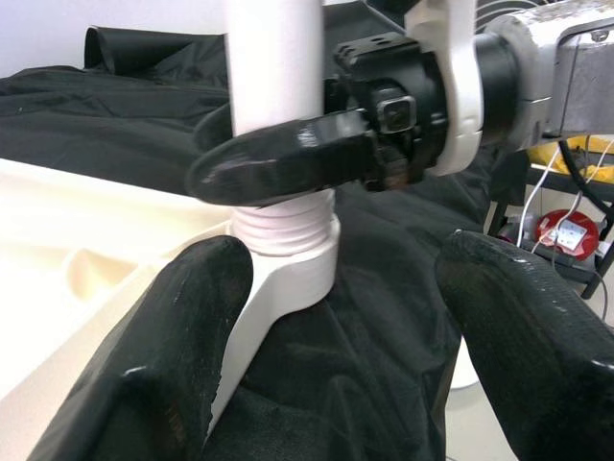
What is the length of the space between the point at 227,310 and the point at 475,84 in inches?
4.61

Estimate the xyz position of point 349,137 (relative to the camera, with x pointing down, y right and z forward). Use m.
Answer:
(-0.032, 0.013, 0.135)

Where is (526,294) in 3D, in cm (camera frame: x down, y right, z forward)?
(1.1, 3.7, 6.8)

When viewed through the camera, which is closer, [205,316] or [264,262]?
[205,316]

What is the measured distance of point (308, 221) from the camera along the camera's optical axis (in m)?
0.172

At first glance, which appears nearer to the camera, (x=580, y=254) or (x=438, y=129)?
(x=438, y=129)

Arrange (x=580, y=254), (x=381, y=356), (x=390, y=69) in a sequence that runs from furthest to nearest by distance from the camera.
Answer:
(x=580, y=254) → (x=381, y=356) → (x=390, y=69)

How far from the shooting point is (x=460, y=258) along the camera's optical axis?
0.291 ft

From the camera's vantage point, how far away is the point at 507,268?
74mm

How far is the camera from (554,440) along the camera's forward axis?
62mm

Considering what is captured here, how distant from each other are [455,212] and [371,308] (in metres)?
0.130

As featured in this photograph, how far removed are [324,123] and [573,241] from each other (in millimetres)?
1042

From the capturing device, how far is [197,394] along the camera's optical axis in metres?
0.064

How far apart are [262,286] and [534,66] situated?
0.137 m

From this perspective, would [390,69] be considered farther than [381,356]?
No

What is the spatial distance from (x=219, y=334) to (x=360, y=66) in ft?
0.356

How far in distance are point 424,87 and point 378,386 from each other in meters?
0.127

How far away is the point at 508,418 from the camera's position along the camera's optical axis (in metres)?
0.070

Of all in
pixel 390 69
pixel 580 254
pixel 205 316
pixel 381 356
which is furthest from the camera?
pixel 580 254

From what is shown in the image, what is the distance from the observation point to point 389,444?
155 millimetres

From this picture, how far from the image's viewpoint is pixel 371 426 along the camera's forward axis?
15.9 cm

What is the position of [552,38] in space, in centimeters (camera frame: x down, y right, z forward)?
(-7.2, 9.0, 14.5)

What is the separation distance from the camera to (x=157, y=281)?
7.2 cm
